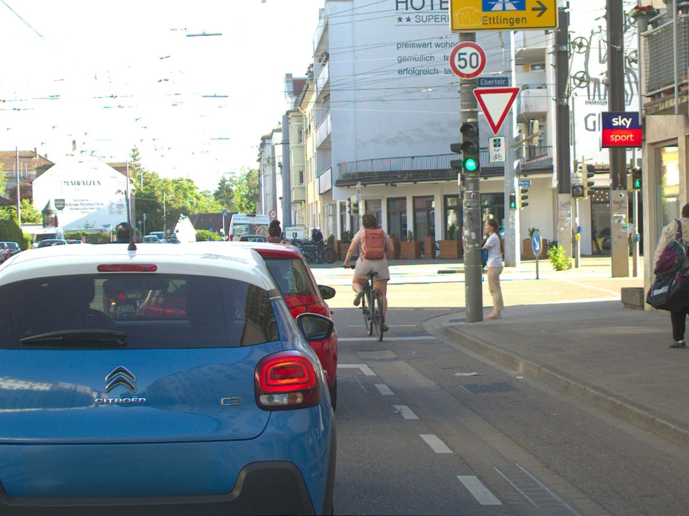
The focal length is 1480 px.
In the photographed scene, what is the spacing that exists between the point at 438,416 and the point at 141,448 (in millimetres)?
7345

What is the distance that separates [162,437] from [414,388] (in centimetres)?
973

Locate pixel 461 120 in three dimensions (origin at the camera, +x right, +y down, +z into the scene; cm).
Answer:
(588, -688, 7422)

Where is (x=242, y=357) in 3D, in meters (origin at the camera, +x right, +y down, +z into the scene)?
(-0.41, 0.40, 5.92)

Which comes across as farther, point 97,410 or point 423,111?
point 423,111

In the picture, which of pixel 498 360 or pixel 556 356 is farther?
pixel 498 360

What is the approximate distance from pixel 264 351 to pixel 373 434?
5697 mm

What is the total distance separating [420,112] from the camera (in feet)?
243

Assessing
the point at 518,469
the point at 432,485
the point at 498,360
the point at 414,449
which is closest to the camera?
the point at 432,485

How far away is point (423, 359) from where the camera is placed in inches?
728

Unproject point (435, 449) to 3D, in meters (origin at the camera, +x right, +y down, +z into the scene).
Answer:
(0.65, 1.37, 10.61)

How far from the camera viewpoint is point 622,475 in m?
9.21

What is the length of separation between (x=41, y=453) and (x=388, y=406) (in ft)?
26.2

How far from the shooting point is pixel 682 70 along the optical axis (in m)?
19.8

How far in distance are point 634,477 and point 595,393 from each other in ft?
12.7

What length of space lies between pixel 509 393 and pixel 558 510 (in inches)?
229

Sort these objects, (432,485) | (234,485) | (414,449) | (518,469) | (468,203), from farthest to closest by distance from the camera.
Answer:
(468,203) → (414,449) → (518,469) → (432,485) → (234,485)

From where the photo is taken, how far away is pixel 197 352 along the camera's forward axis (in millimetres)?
5640

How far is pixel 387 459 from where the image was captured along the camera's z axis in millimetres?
10094

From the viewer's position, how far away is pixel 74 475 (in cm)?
554

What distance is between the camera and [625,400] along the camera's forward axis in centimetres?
1224

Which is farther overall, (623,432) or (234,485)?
(623,432)

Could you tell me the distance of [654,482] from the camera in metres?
8.99
